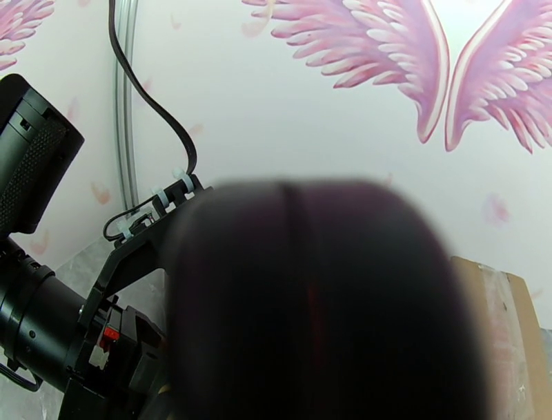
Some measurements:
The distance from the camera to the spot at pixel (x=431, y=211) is 40 cm.
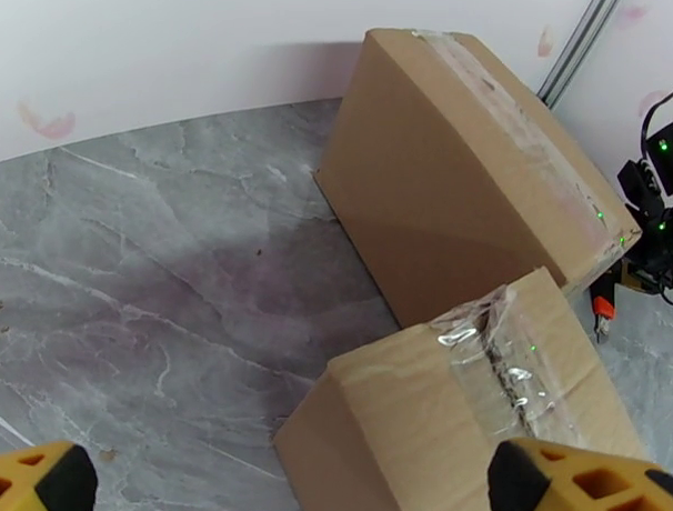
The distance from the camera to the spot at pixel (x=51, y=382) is 27 cm.
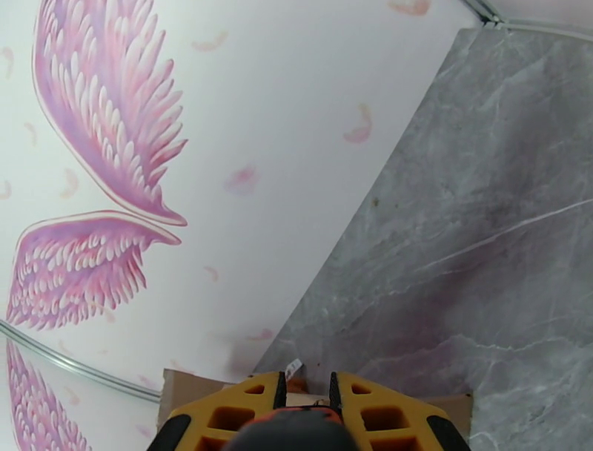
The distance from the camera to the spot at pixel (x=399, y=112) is 46 cm.
